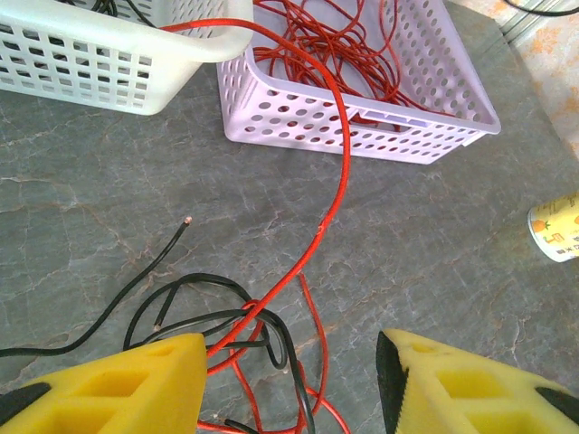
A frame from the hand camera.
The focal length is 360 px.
Judging by eye, the point at x=287, y=312 is 25 cm from the camera.
Taking depth into account, the point at x=550, y=209 and the point at x=142, y=109 are 46 cm apart.
Along the camera's viewing axis, the point at x=397, y=72 is 42 cm out.
Judging by eye, the point at x=142, y=109 is 25 cm from the camera.
